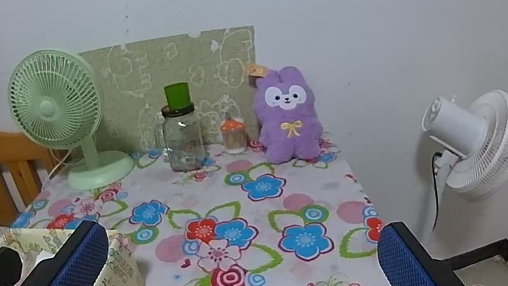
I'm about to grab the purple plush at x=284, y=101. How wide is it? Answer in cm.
12.3 centimetres
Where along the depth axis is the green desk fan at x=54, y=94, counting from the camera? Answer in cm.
55.0 centimetres
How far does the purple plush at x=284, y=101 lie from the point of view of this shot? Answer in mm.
697 millimetres
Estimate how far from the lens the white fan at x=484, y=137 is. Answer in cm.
61.4 centimetres
